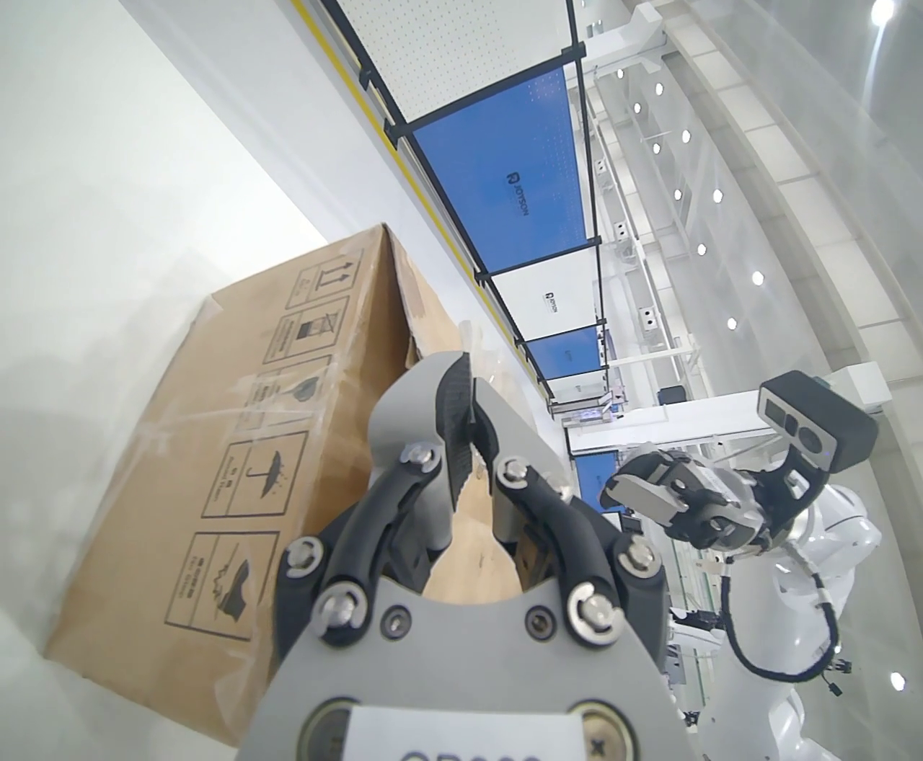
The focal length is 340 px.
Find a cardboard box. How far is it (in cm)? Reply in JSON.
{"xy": [248, 450], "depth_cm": 14.5}
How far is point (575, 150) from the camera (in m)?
2.19
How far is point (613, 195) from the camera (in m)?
7.40
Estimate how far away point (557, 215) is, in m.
2.64
